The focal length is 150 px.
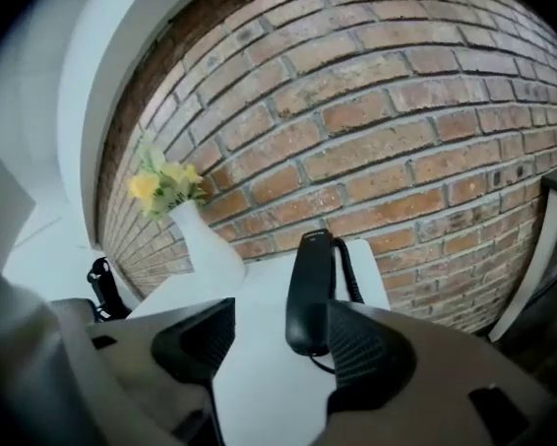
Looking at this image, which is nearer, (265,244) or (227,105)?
(227,105)

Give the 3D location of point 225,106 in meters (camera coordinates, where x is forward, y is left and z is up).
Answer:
(0.230, 0.100, 0.217)

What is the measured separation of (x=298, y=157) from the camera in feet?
0.775

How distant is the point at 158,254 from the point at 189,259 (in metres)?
0.238

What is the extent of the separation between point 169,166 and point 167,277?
66.1 cm

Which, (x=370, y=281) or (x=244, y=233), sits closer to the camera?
(x=370, y=281)

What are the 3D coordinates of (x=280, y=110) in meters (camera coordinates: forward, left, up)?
(0.210, -0.003, 0.184)

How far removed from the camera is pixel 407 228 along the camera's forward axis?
0.222 m

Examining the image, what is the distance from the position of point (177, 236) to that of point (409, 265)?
0.647 m

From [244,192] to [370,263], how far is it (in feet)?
0.862

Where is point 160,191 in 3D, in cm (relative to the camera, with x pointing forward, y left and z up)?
(20.1, 18.8, 5.0)

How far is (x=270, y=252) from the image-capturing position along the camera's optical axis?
0.343m

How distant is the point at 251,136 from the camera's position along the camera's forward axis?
0.243 metres

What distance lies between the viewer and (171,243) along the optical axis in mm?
477

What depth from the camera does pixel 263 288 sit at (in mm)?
271

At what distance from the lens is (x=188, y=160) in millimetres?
305

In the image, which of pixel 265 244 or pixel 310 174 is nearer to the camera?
pixel 310 174

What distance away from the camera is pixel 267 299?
0.242 m

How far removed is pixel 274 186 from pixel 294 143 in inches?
3.37

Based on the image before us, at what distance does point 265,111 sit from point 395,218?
0.961 feet

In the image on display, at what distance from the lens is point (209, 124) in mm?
254
